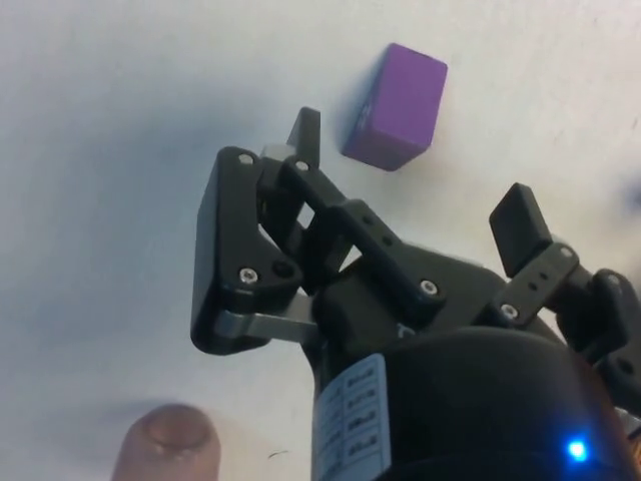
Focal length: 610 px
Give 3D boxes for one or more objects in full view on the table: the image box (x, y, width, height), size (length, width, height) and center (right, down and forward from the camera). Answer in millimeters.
1. purple block: [343, 44, 105, 127]; [55, 30, 32]; [33, -55, 275] mm

